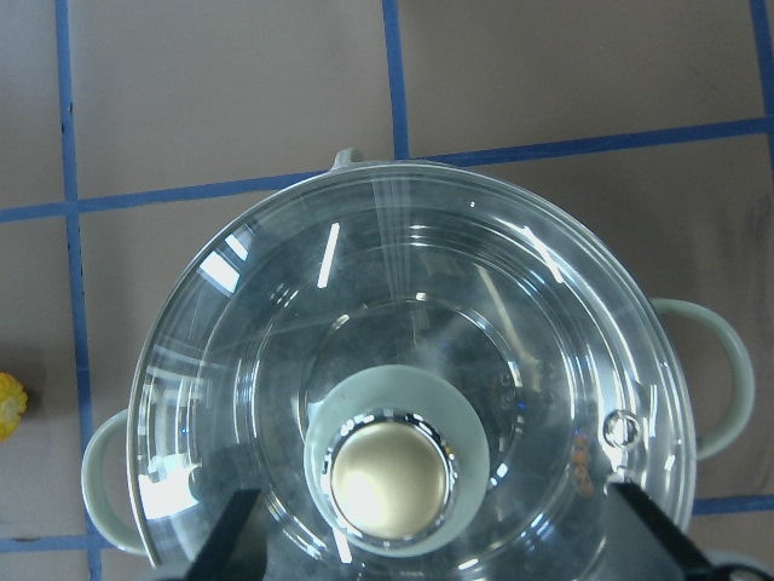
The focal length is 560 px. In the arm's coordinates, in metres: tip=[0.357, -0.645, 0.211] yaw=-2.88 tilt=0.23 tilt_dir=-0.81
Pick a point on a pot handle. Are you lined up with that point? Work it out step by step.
Pot handle: pixel (714, 442)
Going straight down, the gripper lands at: (434, 481)
Offset right in the picture ~ 0.118 m
Offset up in the picture ~ -0.001 m
Picture right, in the arm's axes = (cos(yaw), sin(yaw)) = (cos(-2.88), sin(-2.88)) = (-0.966, -0.259)
Picture up, in the arm's axes = (-sin(yaw), cos(yaw)) = (0.259, -0.966)
Move = offset right * picture right + offset up * picture up = 0.118 * (-0.966, -0.259) + (-0.001) * (0.259, -0.966) = (-0.114, -0.030) m
Goal = tip + move = (0.357, -0.645) + (-0.114, -0.030) = (0.243, -0.675) m
Length of the move = sqrt((-0.114)**2 + (-0.030)**2) = 0.118 m
Lined up (within 0.02 m)? 0.118 >= 0.02, so no
